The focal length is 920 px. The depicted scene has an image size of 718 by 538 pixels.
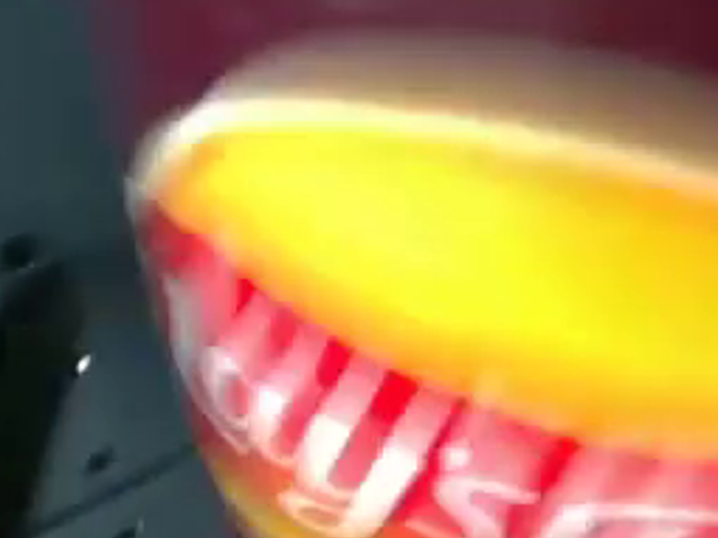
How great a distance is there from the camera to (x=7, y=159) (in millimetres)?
108

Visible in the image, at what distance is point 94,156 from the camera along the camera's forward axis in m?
0.115

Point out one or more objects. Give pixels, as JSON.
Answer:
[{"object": "can", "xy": [589, 418]}]

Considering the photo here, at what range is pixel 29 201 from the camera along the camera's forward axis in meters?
0.114

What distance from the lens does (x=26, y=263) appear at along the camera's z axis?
11.9cm

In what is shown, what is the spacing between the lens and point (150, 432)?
150 mm

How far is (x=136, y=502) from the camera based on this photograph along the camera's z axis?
156mm

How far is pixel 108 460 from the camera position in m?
0.148
